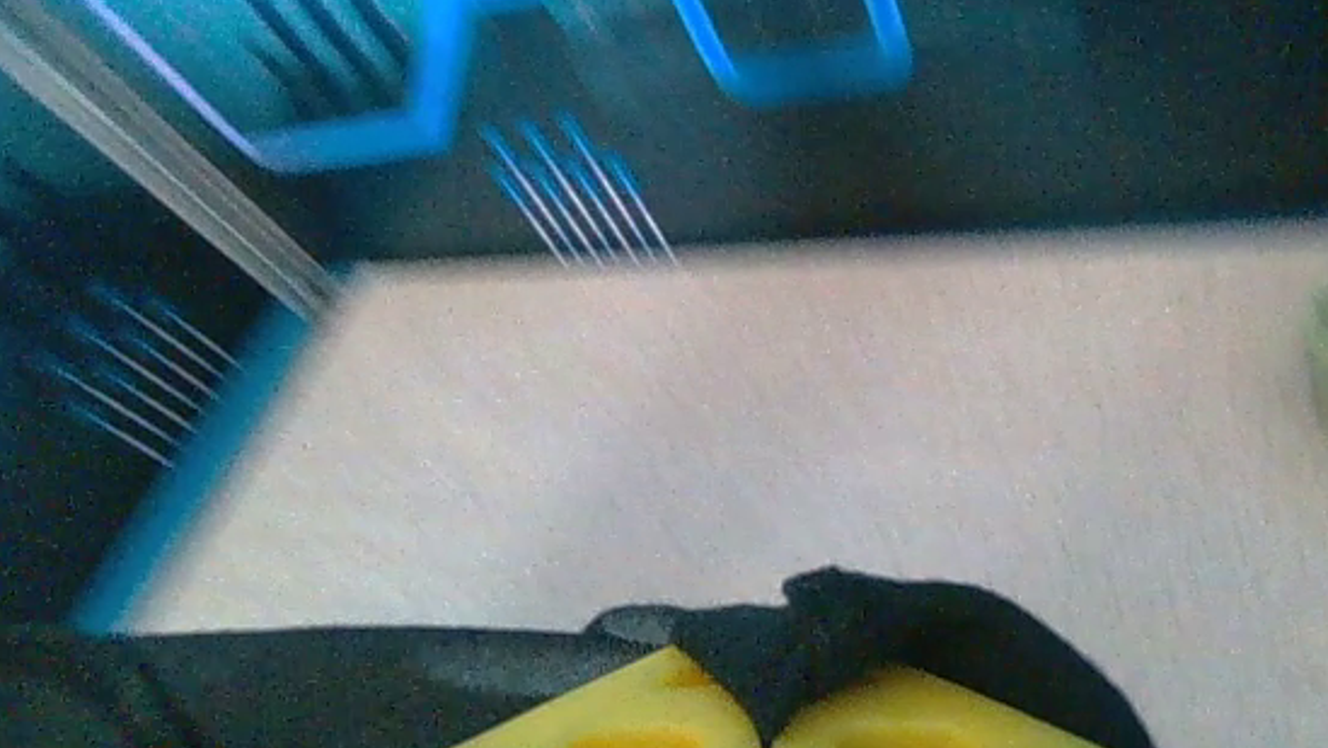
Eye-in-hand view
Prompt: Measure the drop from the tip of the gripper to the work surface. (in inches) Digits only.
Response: 15.8

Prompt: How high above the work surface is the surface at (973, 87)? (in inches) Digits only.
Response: 4.8

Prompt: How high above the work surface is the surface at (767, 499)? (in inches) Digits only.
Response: 0.0

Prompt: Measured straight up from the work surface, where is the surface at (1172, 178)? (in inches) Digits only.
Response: 1.3

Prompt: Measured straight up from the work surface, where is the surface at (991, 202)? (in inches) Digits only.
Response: 0.9

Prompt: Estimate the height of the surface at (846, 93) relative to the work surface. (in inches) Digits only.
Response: 5.1

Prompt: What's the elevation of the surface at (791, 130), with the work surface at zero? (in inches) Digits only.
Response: 4.1

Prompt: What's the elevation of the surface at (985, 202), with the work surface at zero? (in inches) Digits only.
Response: 0.9

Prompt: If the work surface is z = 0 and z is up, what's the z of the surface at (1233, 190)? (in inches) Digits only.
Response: 0.8

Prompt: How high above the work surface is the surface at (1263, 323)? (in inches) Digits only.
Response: 0.0

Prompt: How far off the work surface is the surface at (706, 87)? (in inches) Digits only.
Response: 5.8

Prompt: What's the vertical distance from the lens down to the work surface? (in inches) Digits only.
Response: 19.3

